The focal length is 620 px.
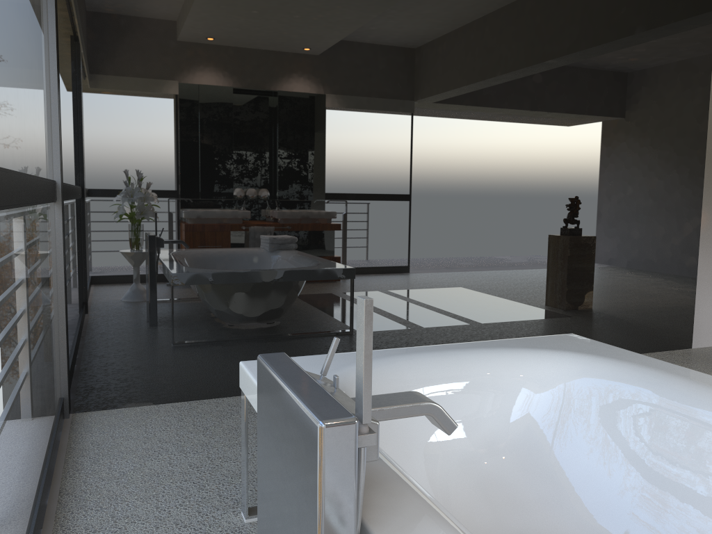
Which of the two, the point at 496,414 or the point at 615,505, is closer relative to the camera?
the point at 615,505

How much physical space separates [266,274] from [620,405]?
1826mm

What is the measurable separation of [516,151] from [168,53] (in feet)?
6.61

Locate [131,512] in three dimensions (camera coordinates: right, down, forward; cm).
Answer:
(-73, 82, 200)

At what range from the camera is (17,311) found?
298 centimetres

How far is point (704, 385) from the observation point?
69.9 inches

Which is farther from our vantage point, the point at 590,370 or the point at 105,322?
the point at 105,322

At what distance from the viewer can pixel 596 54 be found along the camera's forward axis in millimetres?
3800

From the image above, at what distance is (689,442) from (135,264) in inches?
93.2

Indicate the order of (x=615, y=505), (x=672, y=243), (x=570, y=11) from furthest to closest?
1. (x=672, y=243)
2. (x=570, y=11)
3. (x=615, y=505)

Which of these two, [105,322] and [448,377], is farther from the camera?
[105,322]

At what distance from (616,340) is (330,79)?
253 centimetres

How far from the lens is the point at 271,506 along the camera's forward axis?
1.14 m

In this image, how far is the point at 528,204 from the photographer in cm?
372

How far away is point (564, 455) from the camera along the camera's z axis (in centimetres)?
198

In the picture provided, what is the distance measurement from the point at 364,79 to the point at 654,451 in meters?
2.26

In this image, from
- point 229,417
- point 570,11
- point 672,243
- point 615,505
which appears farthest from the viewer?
point 672,243

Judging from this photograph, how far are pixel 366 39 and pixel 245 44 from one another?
645mm

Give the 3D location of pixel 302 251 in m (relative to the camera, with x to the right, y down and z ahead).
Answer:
(-0.28, -0.05, 3.23)

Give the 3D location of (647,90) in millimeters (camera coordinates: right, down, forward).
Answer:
(1882, -1097, 3978)

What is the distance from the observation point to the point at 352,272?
11.0 ft

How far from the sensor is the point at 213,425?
277cm

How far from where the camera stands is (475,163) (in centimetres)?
356
